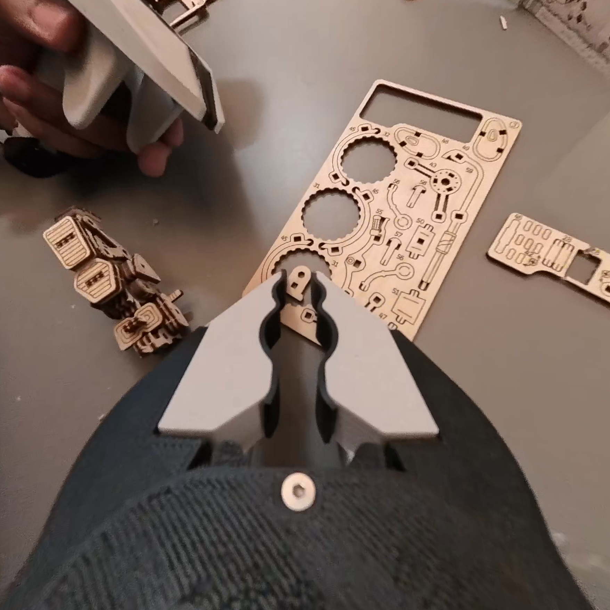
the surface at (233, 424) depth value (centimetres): 6.6
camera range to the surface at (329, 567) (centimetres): 4.3
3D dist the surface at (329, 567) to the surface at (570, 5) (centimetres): 28.6
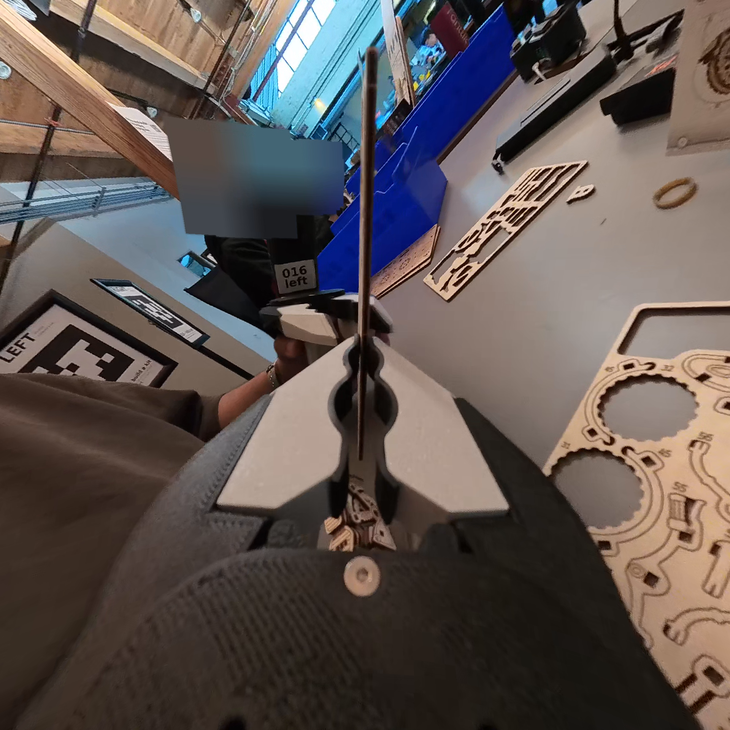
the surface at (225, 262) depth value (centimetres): 108.5
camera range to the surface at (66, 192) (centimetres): 366.7
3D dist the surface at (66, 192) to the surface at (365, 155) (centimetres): 543.3
